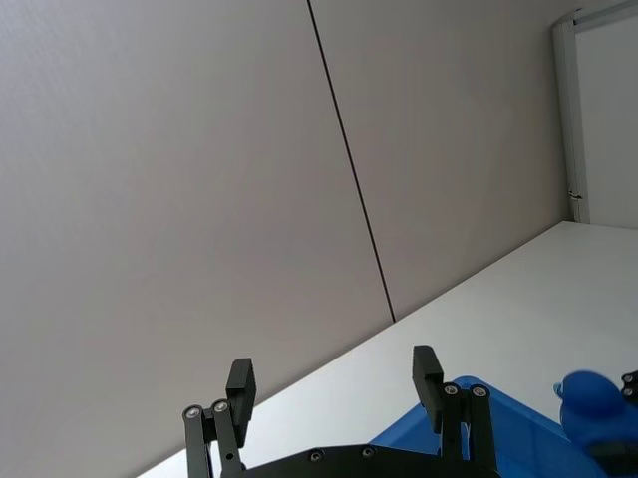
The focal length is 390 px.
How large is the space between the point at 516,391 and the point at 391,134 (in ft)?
1.191

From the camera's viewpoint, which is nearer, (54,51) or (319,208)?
(54,51)

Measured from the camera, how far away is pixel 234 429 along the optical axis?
15.4cm

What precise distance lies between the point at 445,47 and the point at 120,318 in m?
0.576

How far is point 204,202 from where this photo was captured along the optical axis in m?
0.463

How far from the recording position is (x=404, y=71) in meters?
0.560

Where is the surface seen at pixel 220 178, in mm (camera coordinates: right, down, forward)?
(-119, -65, 467)

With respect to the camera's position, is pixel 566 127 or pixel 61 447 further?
pixel 566 127

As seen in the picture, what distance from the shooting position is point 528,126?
69.4 cm

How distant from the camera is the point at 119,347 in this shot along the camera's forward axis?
0.444 m

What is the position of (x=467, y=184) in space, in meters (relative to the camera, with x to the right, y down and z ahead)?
(0.242, -0.080, 0.648)

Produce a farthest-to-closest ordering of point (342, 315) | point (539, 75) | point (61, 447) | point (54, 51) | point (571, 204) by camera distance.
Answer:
point (571, 204) → point (539, 75) → point (342, 315) → point (61, 447) → point (54, 51)

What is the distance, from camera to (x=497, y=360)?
0.468 meters

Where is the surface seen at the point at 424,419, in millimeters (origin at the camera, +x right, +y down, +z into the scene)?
(88, 158, 330)

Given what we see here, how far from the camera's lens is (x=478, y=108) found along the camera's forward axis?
2.076ft

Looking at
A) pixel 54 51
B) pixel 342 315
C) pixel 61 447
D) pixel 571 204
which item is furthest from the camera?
pixel 571 204

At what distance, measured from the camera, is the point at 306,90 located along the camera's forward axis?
0.499m

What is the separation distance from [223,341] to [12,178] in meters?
0.286

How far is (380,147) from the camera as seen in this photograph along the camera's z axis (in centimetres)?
56.2

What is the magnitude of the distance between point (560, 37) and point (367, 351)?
61.3cm

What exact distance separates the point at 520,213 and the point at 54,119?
72.0 cm

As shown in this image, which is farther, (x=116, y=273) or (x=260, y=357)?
(x=260, y=357)

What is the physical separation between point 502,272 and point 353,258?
0.273m
